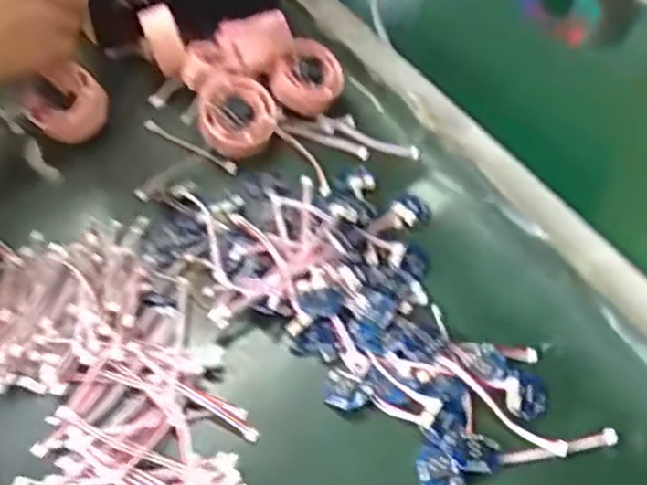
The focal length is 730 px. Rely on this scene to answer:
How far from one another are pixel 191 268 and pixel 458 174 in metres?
0.20

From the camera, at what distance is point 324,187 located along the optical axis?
0.53 m

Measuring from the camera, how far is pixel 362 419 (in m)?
0.40

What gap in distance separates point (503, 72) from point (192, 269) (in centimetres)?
63.1

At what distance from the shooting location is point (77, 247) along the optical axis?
0.47m

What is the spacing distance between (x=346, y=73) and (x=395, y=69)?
0.174 feet

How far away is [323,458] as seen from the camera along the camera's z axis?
0.39 metres

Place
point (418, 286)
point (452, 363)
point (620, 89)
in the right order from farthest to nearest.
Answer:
point (620, 89)
point (418, 286)
point (452, 363)

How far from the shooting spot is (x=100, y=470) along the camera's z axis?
14.60 inches

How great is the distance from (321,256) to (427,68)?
1.915 feet

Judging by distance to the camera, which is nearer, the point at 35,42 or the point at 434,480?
the point at 434,480

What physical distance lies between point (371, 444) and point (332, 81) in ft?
1.01

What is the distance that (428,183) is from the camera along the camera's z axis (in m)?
0.52

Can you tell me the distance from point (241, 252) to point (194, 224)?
0.05 m

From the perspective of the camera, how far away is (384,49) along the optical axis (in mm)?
657

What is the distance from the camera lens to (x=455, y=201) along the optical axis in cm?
50.9

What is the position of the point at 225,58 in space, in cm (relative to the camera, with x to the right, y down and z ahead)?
(-7.6, -14.3, 57.0)

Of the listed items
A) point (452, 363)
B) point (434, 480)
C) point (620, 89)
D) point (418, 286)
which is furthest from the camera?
point (620, 89)

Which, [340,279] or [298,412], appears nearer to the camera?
[298,412]

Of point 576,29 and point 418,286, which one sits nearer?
point 418,286

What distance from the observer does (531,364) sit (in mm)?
427

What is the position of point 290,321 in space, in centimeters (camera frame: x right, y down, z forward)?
(-2.0, 4.7, 43.2)

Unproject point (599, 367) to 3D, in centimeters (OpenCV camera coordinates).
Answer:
(15.8, 7.2, 41.6)
